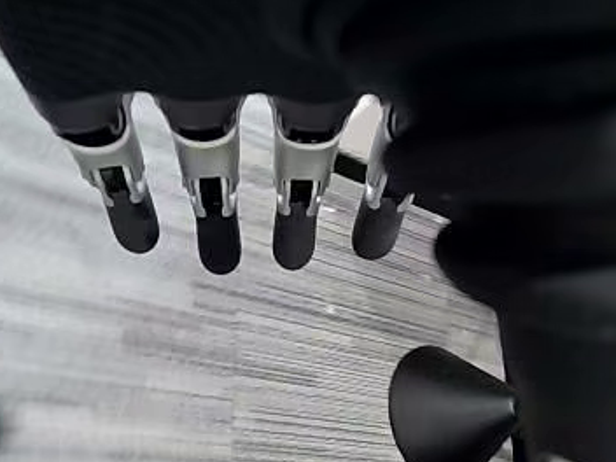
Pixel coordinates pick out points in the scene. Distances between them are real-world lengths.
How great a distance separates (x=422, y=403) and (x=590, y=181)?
90.5 cm

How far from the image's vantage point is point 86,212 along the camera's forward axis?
691 millimetres

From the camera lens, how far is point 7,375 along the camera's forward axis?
0.56 meters

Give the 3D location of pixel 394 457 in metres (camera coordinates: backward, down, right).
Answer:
(-0.841, 0.356, 0.139)

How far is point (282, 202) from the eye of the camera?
18.8 centimetres

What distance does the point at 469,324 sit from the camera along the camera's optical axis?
1060mm

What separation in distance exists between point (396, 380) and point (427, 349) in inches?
3.98

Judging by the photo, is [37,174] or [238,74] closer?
[238,74]

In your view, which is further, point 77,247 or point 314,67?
point 77,247

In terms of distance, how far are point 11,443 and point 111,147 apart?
546 millimetres

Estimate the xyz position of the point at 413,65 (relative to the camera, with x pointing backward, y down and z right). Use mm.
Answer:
(-68, -18, 11)

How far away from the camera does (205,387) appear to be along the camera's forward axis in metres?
0.70

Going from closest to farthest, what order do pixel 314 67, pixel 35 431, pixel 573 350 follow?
pixel 573 350
pixel 314 67
pixel 35 431

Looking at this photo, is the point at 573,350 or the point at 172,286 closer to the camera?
the point at 573,350

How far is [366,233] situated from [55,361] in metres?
0.54

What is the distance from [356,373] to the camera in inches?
33.74

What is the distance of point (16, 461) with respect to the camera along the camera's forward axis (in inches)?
20.95

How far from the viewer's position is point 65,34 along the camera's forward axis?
0.263 ft

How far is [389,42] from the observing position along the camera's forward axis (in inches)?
2.64

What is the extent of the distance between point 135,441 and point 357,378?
0.38 meters

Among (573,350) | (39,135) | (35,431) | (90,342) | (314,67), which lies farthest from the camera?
(39,135)

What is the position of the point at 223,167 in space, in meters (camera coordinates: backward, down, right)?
(-0.160, -0.018, -0.024)
